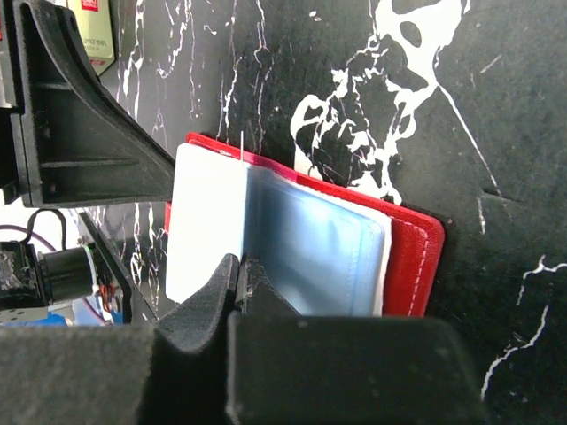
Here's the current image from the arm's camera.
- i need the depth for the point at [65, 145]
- Approx. 7.5 inches
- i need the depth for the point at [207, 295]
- Approx. 3.8 inches
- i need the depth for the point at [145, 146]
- Approx. 7.8 inches
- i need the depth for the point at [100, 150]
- Approx. 7.7 inches
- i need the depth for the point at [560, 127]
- Approx. 3.5 inches
